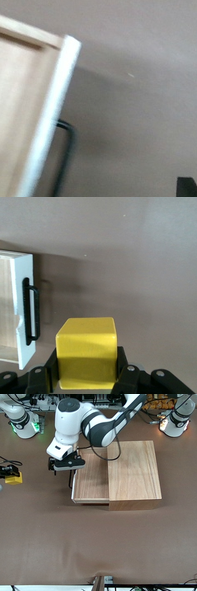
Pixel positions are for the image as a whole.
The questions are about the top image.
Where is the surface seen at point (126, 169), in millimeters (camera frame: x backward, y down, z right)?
(-472, 102, 41)

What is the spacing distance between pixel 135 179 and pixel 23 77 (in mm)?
264

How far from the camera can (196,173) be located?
497 mm

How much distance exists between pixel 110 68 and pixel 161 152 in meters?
0.147

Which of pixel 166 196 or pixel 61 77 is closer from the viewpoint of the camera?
pixel 61 77

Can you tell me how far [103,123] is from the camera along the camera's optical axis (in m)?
0.460

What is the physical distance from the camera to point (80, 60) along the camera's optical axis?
0.448 meters

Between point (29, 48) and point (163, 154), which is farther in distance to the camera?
point (163, 154)

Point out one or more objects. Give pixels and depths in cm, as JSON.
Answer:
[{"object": "handle", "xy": [59, 179], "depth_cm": 44.9}, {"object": "panel", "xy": [43, 145], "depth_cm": 27.4}]

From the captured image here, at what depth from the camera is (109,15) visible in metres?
0.454

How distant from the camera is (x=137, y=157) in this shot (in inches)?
18.67

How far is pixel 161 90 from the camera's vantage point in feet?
1.569

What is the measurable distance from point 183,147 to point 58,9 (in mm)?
275

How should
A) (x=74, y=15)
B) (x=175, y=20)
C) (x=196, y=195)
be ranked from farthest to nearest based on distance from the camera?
1. (x=175, y=20)
2. (x=74, y=15)
3. (x=196, y=195)

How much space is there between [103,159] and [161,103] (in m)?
0.118

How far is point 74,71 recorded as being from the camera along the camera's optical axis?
44.7 centimetres

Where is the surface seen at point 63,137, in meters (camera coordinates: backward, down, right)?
(-0.448, 0.053, -0.049)

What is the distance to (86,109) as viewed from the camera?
1.489 ft
